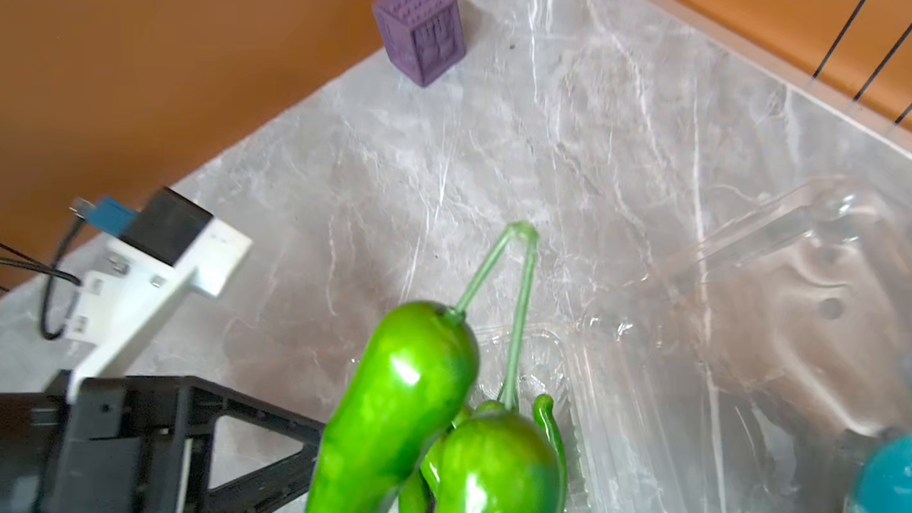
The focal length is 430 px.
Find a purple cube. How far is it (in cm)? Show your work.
Pixel: (416, 11)
Opposite edges: (387, 52), (457, 5)
Size in pixels = sqrt((457 - 387)^2 + (52 - 5)^2) = 84 px
True size ≈ 7.5 cm
Distance = focal length * true size / size in pixels = 430 * 7.5 / 84 = 38.4 cm
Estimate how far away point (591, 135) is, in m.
0.362
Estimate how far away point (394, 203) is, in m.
0.355
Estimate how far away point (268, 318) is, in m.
0.324
